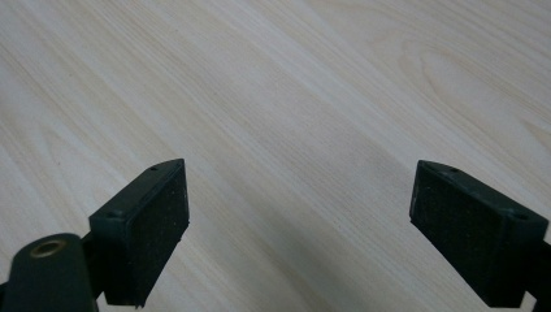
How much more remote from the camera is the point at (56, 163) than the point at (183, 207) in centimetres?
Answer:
6.1 centimeters
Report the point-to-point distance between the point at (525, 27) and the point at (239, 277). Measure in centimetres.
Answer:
22.8 centimeters
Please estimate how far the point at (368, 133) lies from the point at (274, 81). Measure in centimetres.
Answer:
6.2 centimeters
